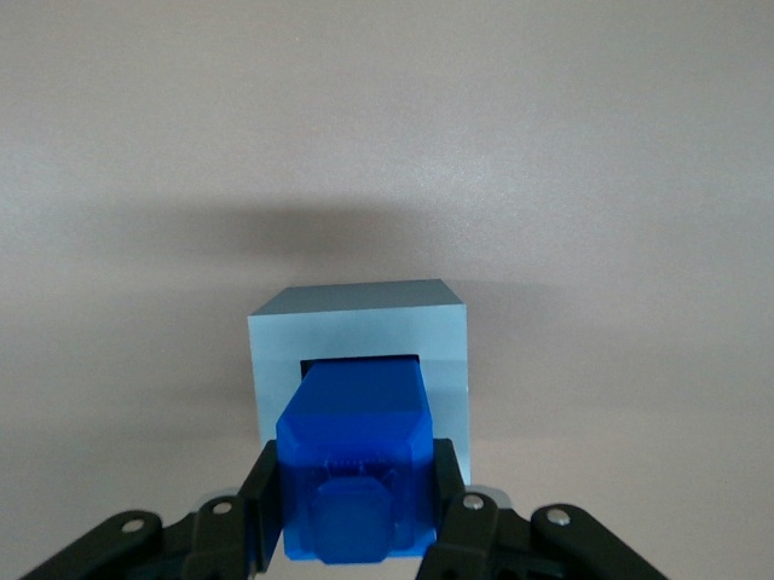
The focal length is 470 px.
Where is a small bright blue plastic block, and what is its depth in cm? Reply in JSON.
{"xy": [356, 423], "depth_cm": 13.4}
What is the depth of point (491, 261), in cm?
26.4
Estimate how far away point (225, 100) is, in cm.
24.9
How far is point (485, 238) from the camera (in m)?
0.262
